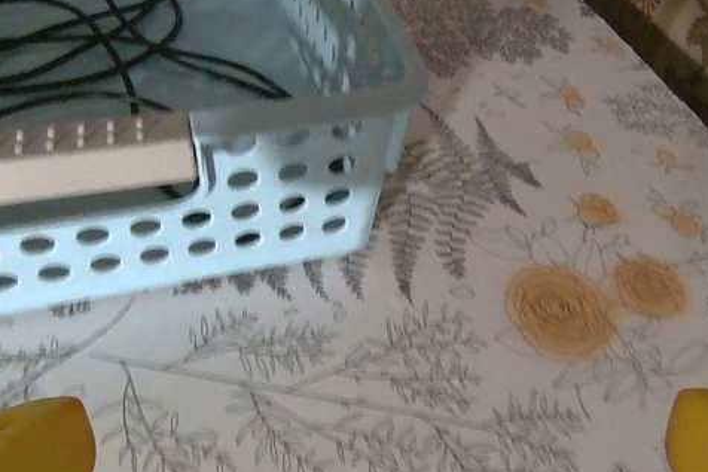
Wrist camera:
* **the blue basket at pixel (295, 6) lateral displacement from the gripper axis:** 0.039 m to the left.
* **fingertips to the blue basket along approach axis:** 0.239 m.
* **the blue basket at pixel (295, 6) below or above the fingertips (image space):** Above.
